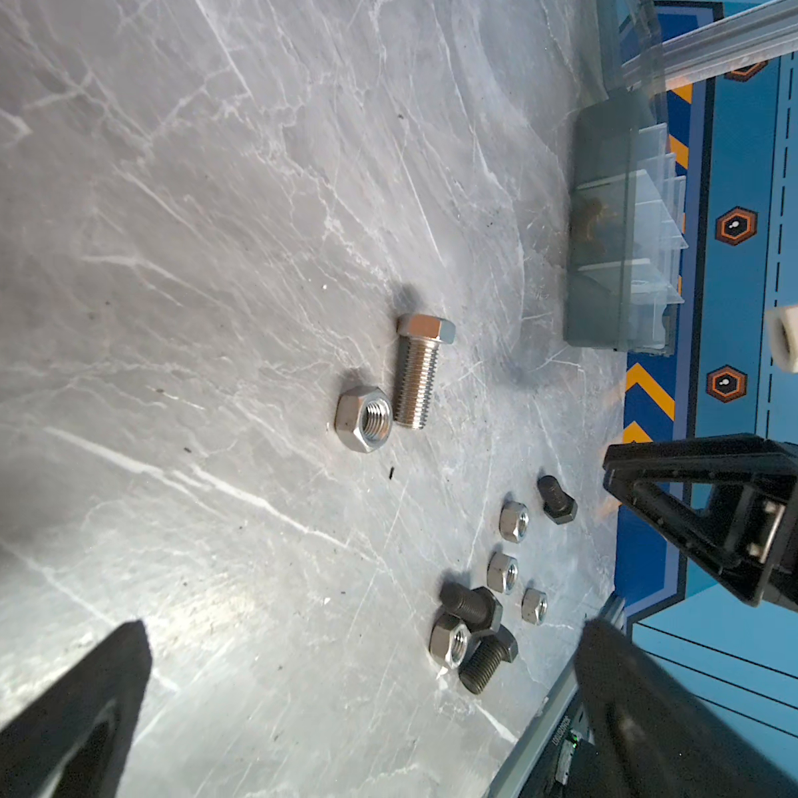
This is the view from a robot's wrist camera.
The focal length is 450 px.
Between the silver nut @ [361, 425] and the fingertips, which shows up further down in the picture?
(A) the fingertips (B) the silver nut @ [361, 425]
(A)
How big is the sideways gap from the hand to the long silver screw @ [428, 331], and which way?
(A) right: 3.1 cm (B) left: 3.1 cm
(A)
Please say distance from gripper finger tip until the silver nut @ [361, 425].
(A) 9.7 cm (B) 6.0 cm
(A)
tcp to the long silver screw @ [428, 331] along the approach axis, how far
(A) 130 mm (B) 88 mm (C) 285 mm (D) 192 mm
(A)
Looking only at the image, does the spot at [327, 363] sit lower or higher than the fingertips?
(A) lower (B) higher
(B)
